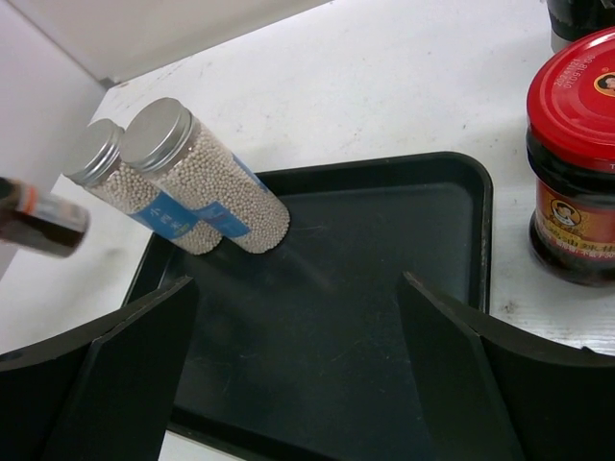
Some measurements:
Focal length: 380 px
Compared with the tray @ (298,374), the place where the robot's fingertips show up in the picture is higher.
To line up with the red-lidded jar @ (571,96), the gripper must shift right.
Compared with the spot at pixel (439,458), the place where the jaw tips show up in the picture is higher.
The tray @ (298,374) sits 16.4 cm from the gripper's fingertips.
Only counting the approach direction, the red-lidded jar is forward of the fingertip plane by 5.0 cm.
